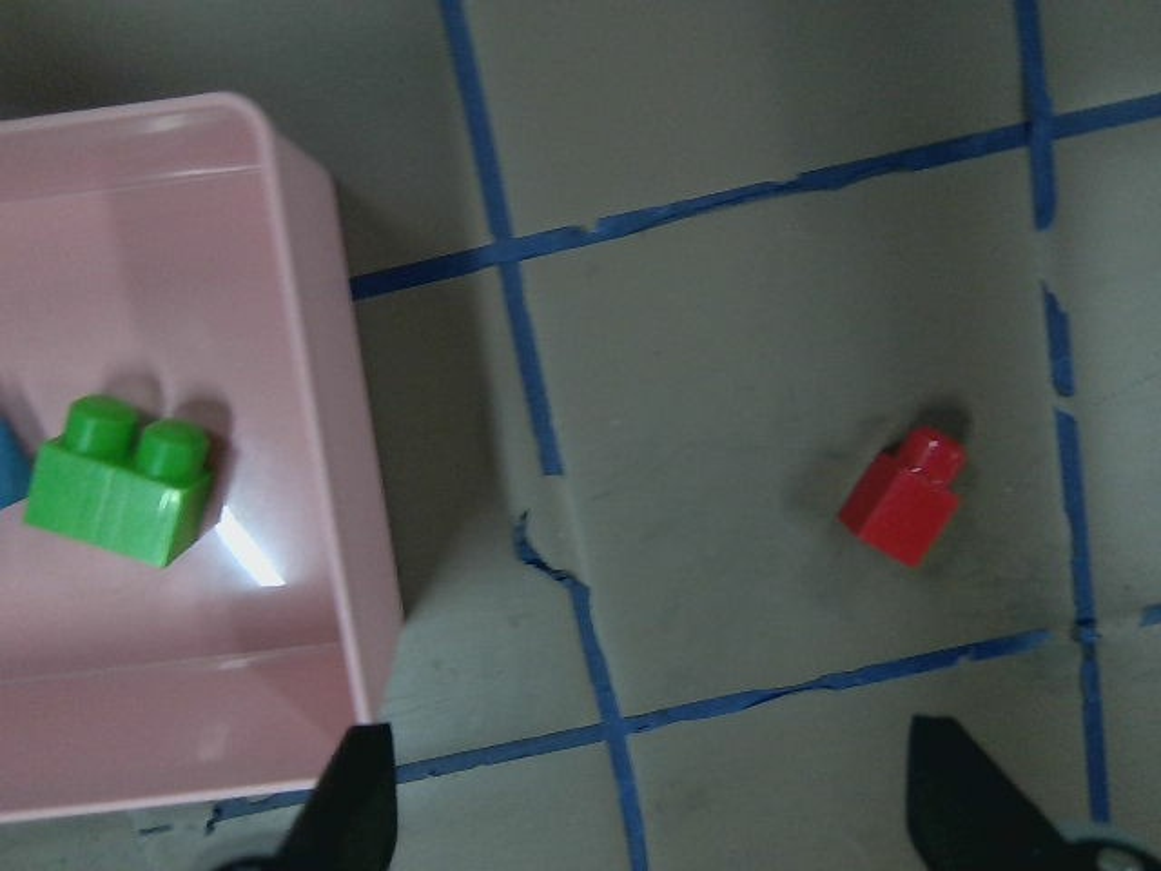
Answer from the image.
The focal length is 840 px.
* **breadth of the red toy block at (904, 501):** 0.04 meters
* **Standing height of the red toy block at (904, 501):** 0.03 meters
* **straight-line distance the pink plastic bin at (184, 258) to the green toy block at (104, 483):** 0.10 meters
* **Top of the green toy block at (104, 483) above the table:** 0.03 meters
